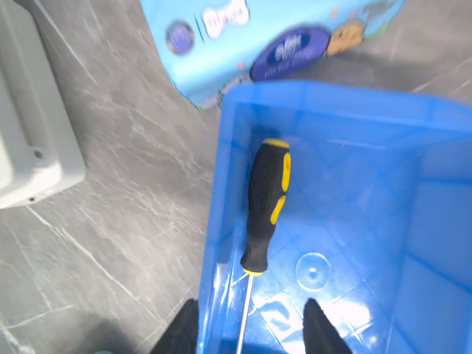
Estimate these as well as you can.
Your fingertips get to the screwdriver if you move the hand 13 millimetres to the right, 27 millimetres up and 72 millimetres forward.
